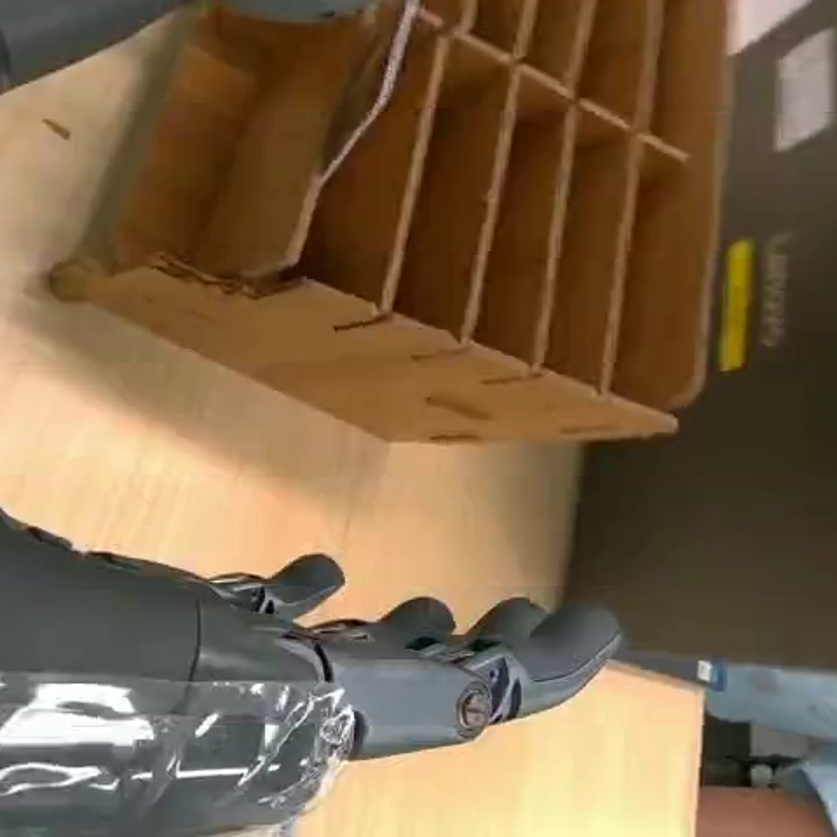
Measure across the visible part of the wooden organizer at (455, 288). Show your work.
Actual size ≈ 21.0 cm
Edges: (107, 220), (715, 220)
Apparent size = 715 - 107 = 608 px
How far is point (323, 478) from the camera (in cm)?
31.1
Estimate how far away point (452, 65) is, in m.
0.252
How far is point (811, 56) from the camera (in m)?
0.392
